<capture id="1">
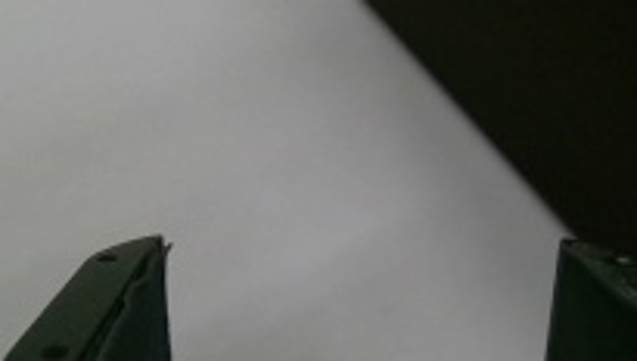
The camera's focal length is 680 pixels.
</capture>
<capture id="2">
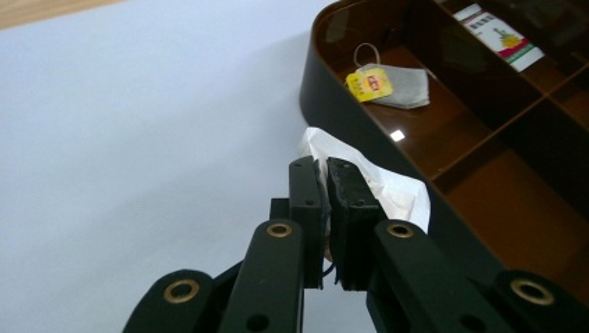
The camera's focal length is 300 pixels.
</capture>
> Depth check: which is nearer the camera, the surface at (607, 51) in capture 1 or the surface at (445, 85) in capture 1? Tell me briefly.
The surface at (607, 51) in capture 1 sits closer.
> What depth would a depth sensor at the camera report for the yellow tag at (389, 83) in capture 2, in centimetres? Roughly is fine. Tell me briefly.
Maybe 24 centimetres.
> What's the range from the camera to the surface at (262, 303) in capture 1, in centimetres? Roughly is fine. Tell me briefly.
Its depth is about 15 centimetres.
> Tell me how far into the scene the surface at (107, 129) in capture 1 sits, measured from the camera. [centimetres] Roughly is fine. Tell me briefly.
17 centimetres, roughly.
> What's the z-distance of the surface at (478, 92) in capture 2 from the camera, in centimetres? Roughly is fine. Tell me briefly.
The camera is 24 centimetres from the surface at (478, 92) in capture 2.
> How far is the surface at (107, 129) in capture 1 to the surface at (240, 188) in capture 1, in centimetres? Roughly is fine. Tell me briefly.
Straight line: 4 centimetres.
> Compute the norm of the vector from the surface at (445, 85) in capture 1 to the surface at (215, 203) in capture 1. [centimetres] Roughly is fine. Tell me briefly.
7 centimetres
